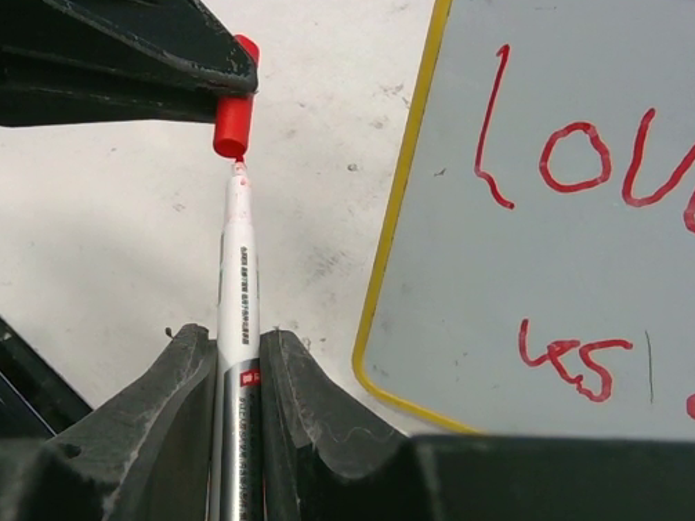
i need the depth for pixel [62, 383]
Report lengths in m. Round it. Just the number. 0.34
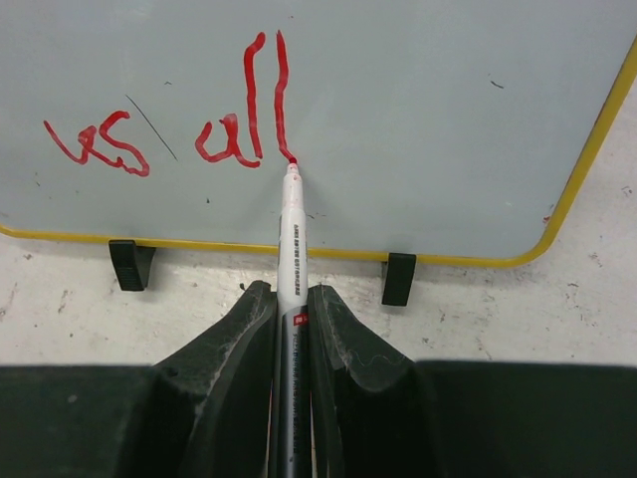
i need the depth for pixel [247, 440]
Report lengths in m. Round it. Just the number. 0.07
